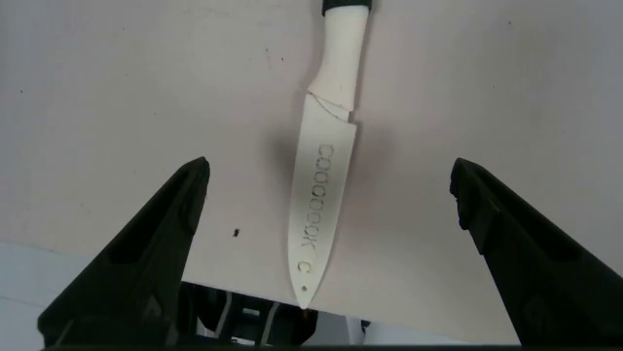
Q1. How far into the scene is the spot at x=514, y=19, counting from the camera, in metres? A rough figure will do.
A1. 0.15 m

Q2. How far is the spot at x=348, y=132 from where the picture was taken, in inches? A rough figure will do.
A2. 6 in

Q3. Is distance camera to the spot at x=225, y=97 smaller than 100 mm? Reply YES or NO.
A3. NO

